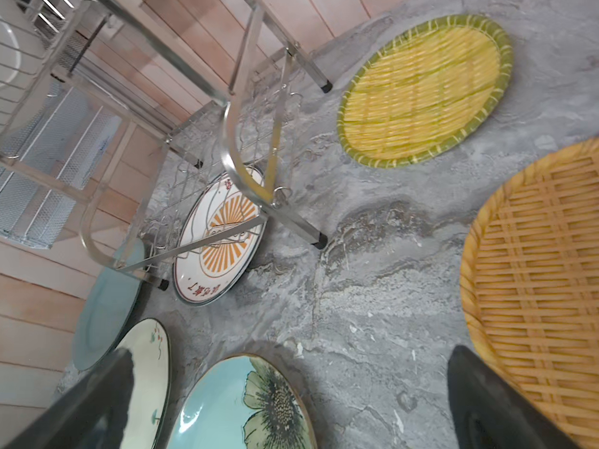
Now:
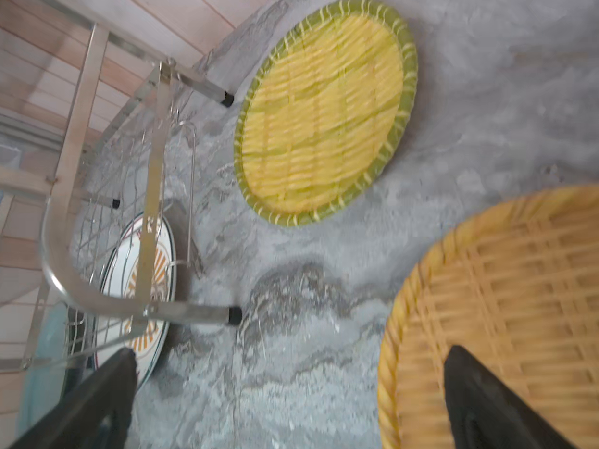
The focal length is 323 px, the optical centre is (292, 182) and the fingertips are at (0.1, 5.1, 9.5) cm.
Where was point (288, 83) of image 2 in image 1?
[391, 74]
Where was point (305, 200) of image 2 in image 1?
[402, 151]
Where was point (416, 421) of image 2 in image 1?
[490, 288]
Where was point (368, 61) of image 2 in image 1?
[467, 59]
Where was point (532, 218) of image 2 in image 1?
[596, 153]
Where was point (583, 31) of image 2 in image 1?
out of view
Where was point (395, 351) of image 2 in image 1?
[478, 242]
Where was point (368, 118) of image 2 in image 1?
[464, 97]
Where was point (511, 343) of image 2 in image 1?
[571, 237]
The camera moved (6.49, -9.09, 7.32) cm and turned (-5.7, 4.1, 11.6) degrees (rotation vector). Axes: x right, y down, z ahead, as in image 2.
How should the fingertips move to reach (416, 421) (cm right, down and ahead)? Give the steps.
Match in image 1: (490, 288)
Lens distortion: small
With the camera's turn undone = (490, 288) rotated by (5.7, -4.1, -11.6) degrees = (469, 213)
Shift in y = 213 - 421 = -208 px
Pixels from centre = 213 - 182 = 31 px
Depth = (focal length * move down - pixels from centre * move ahead) / shift = (323 * (-9.09) - 31 * 7.32) / (-208) = (-2936.07 - 226.92) / (-208) = -3162.99 / (-208) = 15.2 cm
Right of the camera ~ 5.9 cm
Down from the camera ~ 10.5 cm
Offset = (right, down, depth) - fingertips = (5.9, 10.5, 15.2) - (0.1, 5.1, 9.5) = (5.8, 5.4, 5.7) cm
Would the fingertips close on that exact spot? no
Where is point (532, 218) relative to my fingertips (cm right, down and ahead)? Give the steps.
Match in image 1: (596, 153)
Lens distortion: small
With the camera's turn undone = (596, 153) rotated by (5.7, -4.1, -11.6) degrees = (547, 67)
Shift in y = 67 - 218 = -151 px
Pixels from centre = 67 - 182 = -115 px
Depth = (focal length * move down - pixels from centre * move ahead) / shift = (323 * (-9.09) - (-115) * 7.32) / (-151) = (-2936.07 - (-841.8)) / (-151) = -2094.27 / (-151) = 13.9 cm
Right of the camera ~ 10.4 cm
Down from the camera ~ 1.4 cm
Offset = (right, down, depth) - fingertips = (10.4, 1.4, 13.9) - (0.1, 5.1, 9.5) = (10.3, -3.7, 4.4) cm
Would the fingertips close on that exact spot? no
